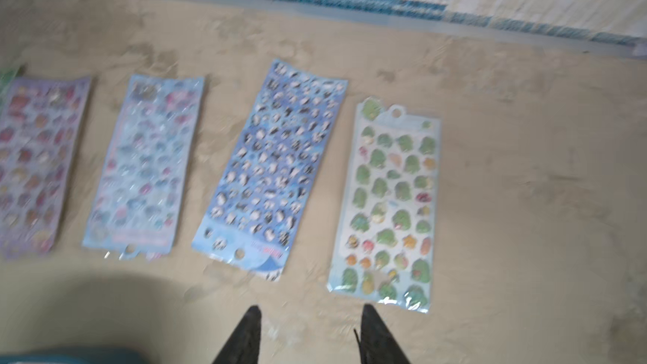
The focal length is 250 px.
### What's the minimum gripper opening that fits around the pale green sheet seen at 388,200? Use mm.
Approx. 97 millimetres.

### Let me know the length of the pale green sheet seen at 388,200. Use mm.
Approx. 194 millimetres.

